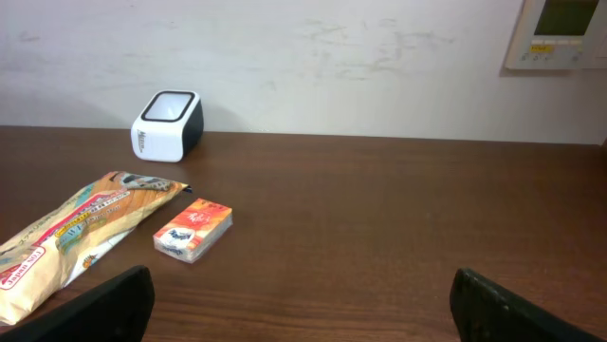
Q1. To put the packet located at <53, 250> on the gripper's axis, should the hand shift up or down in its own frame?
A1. down

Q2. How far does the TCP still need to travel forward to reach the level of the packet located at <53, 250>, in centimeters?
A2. 15.1

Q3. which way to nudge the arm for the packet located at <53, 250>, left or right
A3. left

